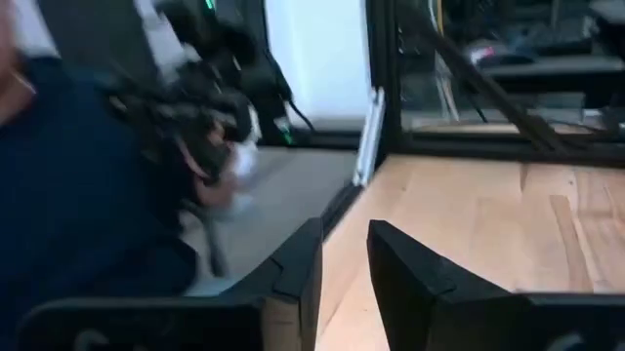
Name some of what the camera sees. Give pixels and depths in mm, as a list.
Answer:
- black edge rail [469, 146]: 467 mm

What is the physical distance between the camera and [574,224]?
0.31 m

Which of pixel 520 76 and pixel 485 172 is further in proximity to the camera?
pixel 520 76

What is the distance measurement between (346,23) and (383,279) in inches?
20.38

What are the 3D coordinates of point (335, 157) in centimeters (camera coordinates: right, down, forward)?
(2.8, -3.0, 54.9)

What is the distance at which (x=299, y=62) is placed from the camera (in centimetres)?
59.4

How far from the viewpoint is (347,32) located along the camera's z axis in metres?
0.53

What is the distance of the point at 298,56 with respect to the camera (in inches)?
23.20

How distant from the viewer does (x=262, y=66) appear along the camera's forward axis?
0.56 metres

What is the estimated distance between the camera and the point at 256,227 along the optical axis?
1.288 feet

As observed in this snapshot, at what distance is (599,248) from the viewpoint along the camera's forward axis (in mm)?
276

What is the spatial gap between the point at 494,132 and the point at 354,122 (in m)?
0.23

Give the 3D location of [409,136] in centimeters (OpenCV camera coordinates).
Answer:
(14.8, -6.3, 51.9)

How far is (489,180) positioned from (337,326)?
281 millimetres

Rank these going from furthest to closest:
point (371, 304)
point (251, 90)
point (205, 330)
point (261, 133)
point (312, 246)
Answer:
point (261, 133), point (251, 90), point (371, 304), point (312, 246), point (205, 330)

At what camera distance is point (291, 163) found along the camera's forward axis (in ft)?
1.83

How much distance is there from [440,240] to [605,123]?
35.3 centimetres

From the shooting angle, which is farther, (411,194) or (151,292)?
(411,194)
